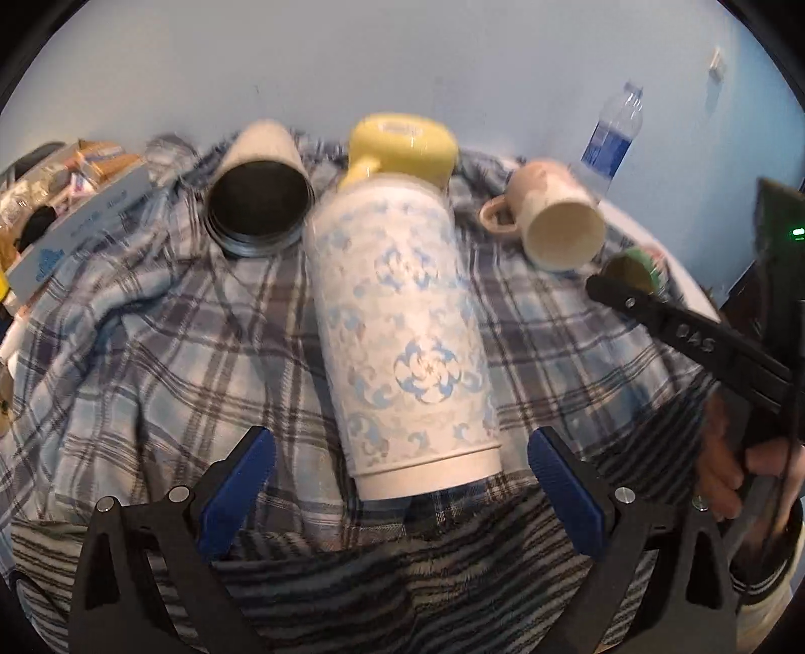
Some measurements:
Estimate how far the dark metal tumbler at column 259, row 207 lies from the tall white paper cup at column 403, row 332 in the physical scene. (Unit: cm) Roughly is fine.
19 centimeters
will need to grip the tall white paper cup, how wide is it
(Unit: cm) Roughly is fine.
6 centimeters
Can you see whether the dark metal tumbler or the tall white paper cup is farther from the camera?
the dark metal tumbler
